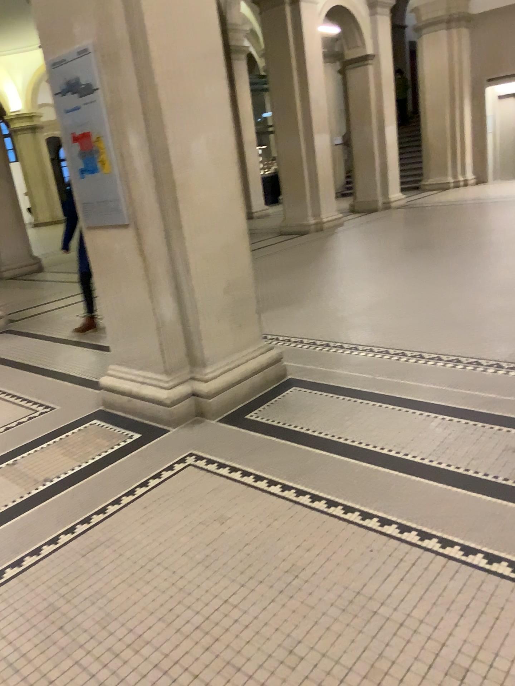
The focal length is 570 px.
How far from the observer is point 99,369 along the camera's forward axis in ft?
15.0

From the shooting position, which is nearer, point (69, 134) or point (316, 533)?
point (316, 533)

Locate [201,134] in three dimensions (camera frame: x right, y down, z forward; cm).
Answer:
(-31, -113, 318)

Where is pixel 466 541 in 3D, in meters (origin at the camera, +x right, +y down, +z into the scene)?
(0.75, 0.74, 2.03)

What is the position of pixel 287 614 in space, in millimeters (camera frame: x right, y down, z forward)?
(98, 891, 1814)

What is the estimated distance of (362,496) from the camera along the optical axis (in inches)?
93.9

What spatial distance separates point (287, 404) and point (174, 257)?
108cm

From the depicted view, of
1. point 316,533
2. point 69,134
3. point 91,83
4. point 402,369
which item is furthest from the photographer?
point 402,369

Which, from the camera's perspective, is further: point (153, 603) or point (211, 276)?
point (211, 276)

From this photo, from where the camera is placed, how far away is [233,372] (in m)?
3.45

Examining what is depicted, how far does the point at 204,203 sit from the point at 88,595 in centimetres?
210

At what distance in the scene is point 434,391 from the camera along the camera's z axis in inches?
129

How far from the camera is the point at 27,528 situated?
2.48 metres

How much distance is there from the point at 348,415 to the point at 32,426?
201 centimetres

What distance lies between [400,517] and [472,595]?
0.45 metres

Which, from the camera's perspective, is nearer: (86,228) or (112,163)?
(112,163)

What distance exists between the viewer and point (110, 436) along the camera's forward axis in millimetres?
3285

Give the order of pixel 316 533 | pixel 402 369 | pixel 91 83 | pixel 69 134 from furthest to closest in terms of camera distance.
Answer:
pixel 402 369 → pixel 69 134 → pixel 91 83 → pixel 316 533

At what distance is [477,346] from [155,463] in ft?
7.57

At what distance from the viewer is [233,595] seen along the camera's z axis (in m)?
1.93

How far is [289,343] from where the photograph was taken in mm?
4438

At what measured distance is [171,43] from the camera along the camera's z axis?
9.73ft

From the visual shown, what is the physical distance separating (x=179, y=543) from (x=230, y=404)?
4.16ft
